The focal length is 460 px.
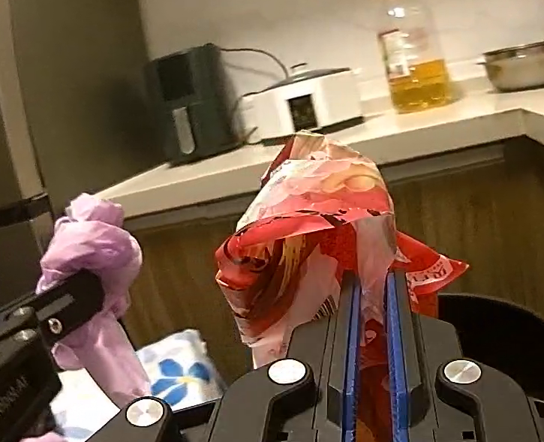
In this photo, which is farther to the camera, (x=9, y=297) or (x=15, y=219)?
(x=9, y=297)

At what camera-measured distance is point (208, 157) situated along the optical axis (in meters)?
1.198

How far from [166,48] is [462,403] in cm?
150.9

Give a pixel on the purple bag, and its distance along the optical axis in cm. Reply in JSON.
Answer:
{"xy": [93, 236], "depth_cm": 17.1}

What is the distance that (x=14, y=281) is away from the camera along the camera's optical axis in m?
0.961

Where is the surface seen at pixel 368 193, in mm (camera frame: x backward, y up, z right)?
(-133, 8, 29)

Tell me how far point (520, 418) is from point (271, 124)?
1049 mm

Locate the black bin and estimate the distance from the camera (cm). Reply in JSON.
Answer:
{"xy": [528, 348], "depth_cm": 28.5}

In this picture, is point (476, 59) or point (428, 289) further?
point (476, 59)

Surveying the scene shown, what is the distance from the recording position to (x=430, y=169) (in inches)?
30.29

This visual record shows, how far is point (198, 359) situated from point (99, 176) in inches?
29.09

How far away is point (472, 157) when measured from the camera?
741 millimetres

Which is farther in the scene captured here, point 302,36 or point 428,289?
point 302,36

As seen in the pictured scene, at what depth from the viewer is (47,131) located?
963mm

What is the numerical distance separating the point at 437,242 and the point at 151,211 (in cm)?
57.6

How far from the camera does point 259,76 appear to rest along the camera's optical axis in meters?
1.337

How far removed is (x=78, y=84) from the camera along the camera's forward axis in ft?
3.536

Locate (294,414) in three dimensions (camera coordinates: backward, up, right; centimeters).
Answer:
(-7.8, -3.5, 0.3)

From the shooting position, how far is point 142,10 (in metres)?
1.389
